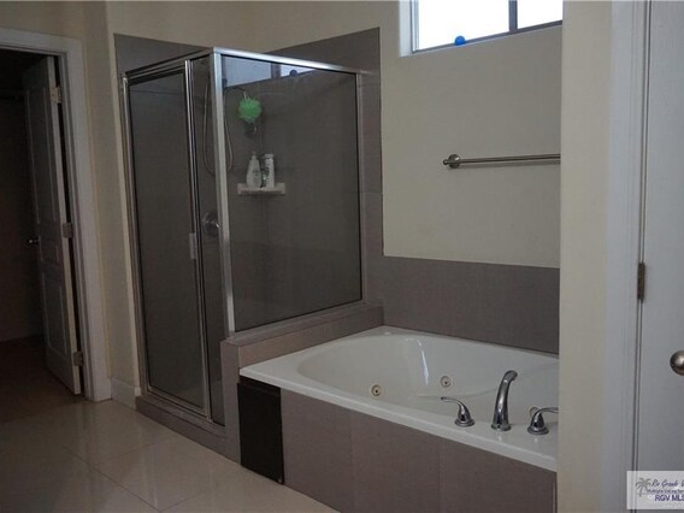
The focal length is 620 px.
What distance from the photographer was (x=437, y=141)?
9.87ft

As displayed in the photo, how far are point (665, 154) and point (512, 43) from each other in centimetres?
151

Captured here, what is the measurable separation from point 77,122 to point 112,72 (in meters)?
0.37

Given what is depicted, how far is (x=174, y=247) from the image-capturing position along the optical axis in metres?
3.21

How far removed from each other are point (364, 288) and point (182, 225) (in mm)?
1035

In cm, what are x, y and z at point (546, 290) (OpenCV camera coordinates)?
(89, 15, 270)

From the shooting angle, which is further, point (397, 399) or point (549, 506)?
point (397, 399)

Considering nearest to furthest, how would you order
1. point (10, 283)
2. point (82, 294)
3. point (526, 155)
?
point (526, 155), point (82, 294), point (10, 283)

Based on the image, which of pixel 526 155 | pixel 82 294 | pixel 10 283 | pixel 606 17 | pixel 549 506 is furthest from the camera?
pixel 10 283

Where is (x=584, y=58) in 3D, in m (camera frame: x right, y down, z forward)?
(0.54, -0.45, 1.40)

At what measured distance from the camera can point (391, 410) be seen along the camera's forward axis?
2130 mm

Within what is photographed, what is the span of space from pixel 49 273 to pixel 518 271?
2.84m

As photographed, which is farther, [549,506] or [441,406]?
[441,406]

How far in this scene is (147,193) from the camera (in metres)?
3.30

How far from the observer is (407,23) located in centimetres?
307

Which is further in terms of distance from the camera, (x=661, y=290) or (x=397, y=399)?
(x=397, y=399)

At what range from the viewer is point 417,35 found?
3111 millimetres

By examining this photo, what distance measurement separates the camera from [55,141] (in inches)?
137

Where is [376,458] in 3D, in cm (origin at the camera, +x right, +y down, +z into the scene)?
(12, 71, 218)

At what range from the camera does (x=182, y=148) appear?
10.0ft

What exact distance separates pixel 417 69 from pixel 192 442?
2.13 metres

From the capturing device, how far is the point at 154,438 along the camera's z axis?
3.07m

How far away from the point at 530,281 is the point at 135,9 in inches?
98.7
